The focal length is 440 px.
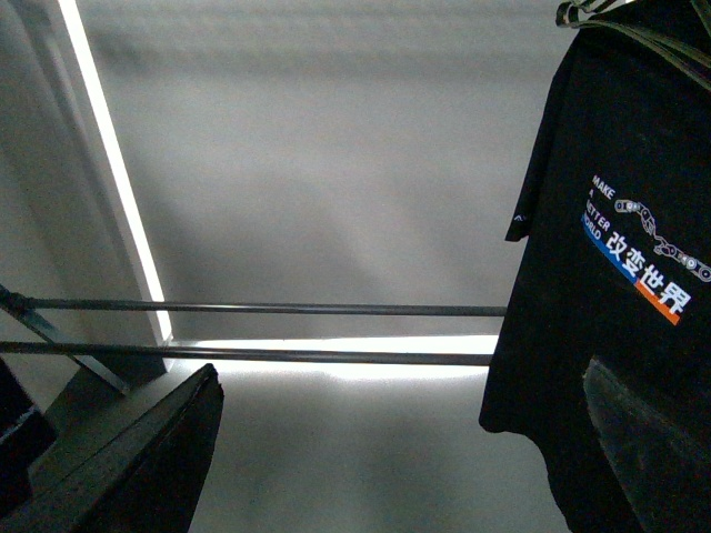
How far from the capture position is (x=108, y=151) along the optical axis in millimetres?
1314

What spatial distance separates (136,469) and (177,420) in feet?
0.039

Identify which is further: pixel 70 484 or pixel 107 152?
pixel 107 152

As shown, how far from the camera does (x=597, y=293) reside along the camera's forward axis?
61.1 cm

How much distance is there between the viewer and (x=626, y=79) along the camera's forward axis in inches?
19.46

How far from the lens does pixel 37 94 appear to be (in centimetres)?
122.1

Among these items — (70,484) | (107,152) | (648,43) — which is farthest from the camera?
(107,152)

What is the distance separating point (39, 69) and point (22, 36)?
7.9 centimetres

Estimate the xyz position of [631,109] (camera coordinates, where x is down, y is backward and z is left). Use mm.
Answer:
(-186, -501, -315)

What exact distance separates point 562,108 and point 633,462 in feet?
2.093

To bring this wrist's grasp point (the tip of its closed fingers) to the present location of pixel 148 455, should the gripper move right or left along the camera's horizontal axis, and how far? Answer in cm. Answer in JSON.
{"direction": "left", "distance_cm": 4.2}

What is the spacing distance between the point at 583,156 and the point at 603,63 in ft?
0.401

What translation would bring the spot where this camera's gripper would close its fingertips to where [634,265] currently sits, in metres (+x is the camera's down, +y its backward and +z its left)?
(-0.030, -0.436, -0.333)

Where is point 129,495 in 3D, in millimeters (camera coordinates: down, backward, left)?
(34, -67, 35)

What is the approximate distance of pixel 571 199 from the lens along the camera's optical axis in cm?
63.8

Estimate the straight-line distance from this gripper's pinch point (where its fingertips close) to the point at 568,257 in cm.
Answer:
65.2

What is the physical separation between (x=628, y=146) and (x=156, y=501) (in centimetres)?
60.1

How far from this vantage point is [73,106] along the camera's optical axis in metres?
1.236

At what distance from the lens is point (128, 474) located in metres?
0.067

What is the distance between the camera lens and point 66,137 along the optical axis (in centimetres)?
128.5

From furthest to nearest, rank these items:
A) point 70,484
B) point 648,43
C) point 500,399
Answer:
point 500,399 → point 648,43 → point 70,484

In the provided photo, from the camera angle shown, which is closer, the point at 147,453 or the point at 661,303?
the point at 147,453

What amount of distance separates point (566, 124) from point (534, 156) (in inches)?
2.71

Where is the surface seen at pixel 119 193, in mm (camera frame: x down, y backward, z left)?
(-246, -1382, 743)

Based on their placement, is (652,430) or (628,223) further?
(628,223)

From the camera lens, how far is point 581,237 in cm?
63.0

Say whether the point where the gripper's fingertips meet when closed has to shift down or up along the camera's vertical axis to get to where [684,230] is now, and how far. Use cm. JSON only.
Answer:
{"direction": "up", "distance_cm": 6.6}
